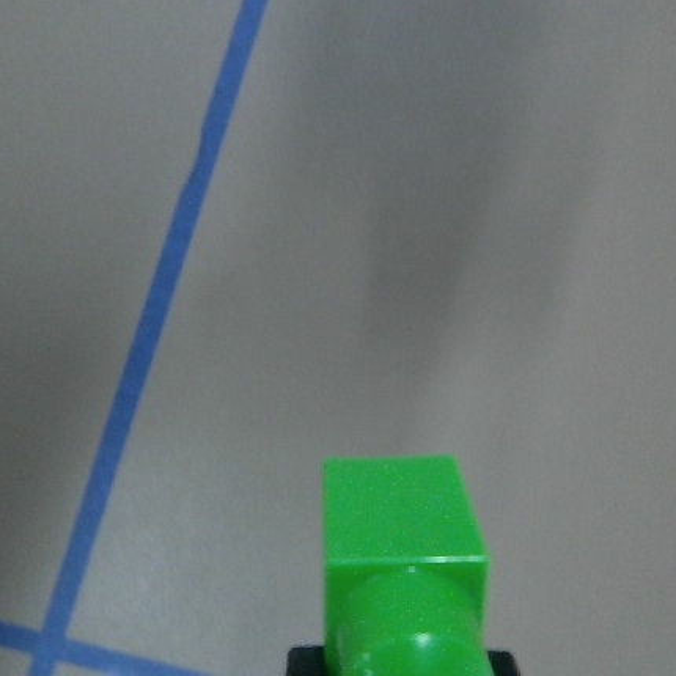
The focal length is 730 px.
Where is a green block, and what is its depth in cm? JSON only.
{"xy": [407, 562], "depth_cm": 12.8}
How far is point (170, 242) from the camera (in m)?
0.301
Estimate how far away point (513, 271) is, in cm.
32.0
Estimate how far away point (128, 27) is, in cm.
29.8
